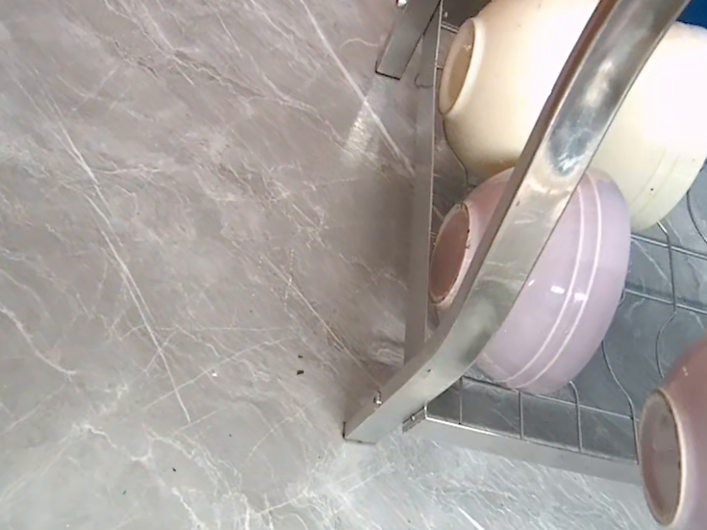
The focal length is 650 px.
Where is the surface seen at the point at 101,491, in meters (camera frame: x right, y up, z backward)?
(-0.129, -0.108, -0.312)

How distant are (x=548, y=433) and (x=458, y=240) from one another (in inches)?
5.97

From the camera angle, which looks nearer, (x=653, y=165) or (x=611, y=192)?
(x=611, y=192)

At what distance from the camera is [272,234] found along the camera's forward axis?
1.349ft

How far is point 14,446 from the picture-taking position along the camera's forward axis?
1.016ft

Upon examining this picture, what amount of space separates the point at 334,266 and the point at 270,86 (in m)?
0.132

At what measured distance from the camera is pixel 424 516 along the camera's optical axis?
14.12 inches

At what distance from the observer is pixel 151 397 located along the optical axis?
13.45 inches

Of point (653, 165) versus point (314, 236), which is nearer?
point (653, 165)

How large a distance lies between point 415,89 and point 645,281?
21.4 centimetres

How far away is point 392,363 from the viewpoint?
1.301 ft

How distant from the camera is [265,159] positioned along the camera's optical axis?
43.4 cm

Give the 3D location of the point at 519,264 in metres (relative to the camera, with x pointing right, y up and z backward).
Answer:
(0.059, -0.001, -0.239)

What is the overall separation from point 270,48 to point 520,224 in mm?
300

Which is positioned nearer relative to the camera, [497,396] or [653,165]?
[653,165]

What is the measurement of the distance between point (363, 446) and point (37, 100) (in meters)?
0.278

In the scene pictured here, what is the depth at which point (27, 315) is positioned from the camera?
0.341 meters

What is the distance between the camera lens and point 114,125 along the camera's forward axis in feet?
1.349

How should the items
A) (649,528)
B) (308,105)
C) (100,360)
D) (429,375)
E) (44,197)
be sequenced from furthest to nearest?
(308,105), (649,528), (44,197), (100,360), (429,375)

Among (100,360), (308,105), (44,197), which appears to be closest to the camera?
(100,360)

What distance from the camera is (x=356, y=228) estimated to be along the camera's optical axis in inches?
17.02

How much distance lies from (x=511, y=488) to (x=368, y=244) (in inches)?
6.64

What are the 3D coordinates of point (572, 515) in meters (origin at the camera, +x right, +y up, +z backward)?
(0.134, -0.144, -0.387)
